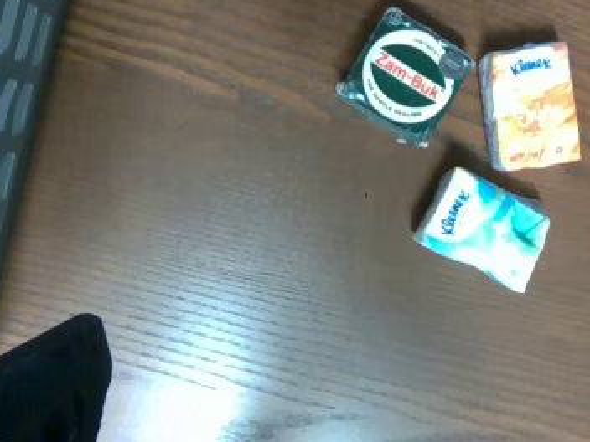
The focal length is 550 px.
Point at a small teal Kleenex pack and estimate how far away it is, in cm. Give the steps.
Position in the image: (483, 228)
Edges: (434, 202), (538, 252)
Size in pixels = sqrt((538 - 434)^2 + (252 - 202)^2) = 115 px
Physical size: about 7.2 cm
Depth = focal length * physical size / size in pixels = 550 * 7.2 / 115 = 34.4 cm
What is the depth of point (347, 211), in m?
0.344
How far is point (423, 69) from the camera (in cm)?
32.5
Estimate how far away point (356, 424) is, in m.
0.347
